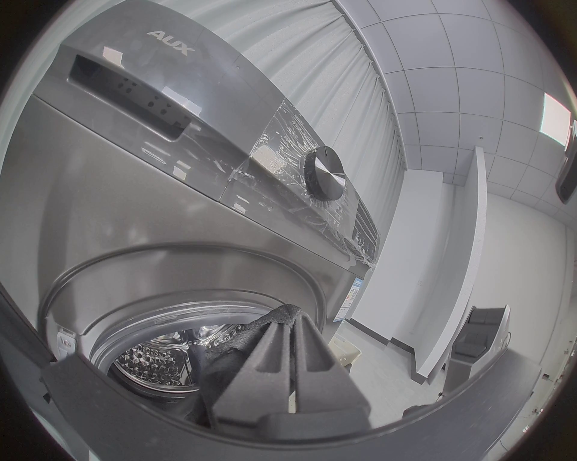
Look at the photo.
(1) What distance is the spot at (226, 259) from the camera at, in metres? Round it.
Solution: The spot at (226, 259) sits about 0.14 m away.
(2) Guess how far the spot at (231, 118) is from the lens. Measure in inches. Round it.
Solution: Depth: 4 in.
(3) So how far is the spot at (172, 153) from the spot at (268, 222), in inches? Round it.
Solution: About 4 in.
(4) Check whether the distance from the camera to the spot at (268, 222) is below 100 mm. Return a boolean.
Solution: False
